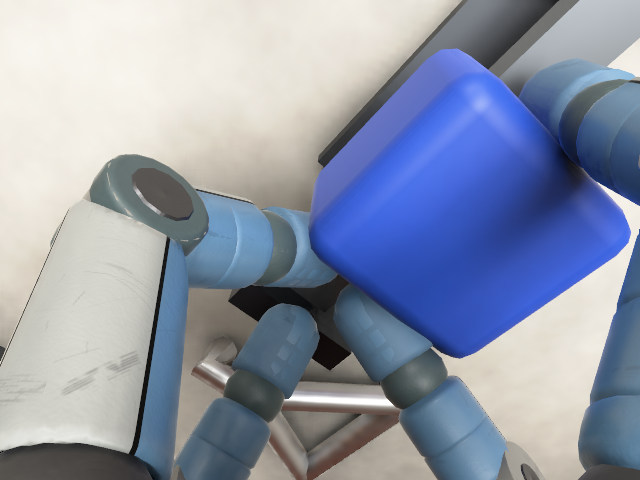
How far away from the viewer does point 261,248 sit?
0.11 meters

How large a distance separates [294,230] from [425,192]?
34mm

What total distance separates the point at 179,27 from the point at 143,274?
0.15 m

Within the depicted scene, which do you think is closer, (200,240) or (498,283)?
(200,240)

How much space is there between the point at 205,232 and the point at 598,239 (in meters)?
0.09

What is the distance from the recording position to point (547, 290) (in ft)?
0.40

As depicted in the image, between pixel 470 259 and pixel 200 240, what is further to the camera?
pixel 470 259

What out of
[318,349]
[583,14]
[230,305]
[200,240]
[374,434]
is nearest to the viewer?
[200,240]

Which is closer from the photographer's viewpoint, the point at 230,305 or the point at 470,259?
the point at 470,259

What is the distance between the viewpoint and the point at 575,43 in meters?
0.13

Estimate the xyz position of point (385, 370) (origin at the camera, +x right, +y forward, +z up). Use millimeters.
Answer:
(18, 132, -35)

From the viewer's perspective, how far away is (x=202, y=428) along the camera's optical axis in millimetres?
139

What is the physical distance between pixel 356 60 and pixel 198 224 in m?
0.13

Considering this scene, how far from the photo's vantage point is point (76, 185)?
0.743 feet

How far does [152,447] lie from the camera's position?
5.5 cm

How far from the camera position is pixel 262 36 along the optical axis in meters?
0.19

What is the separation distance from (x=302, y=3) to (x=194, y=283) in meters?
0.13

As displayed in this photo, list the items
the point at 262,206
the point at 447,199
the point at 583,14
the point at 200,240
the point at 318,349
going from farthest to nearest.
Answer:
the point at 262,206 → the point at 318,349 → the point at 583,14 → the point at 447,199 → the point at 200,240

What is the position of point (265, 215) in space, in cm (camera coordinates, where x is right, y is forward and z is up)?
(-1.3, 11.8, 0.6)

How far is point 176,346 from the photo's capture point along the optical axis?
69 mm

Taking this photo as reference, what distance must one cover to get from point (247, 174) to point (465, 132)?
0.13 metres

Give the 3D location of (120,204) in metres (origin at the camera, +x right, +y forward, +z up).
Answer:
(-0.033, 0.079, 0.006)

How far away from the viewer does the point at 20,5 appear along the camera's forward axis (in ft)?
0.62
